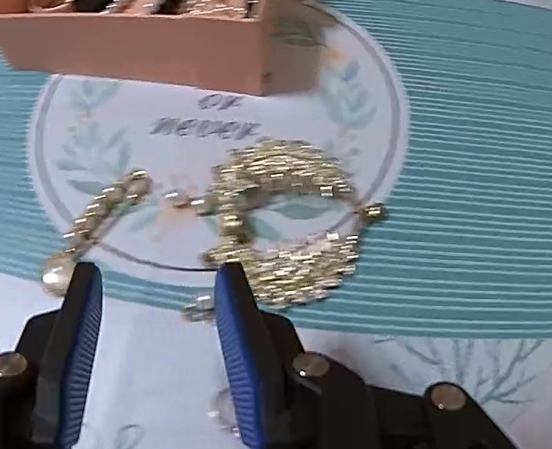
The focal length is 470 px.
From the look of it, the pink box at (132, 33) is 8in from the camera.
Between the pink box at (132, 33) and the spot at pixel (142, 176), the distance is 3in.
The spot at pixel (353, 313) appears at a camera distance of 7in.
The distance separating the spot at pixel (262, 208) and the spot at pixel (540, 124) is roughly 7in.
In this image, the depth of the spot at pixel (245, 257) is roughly 8in.
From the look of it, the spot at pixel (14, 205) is 8in from the camera.
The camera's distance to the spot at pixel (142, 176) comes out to 8in.
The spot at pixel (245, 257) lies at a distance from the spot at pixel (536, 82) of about 8in.
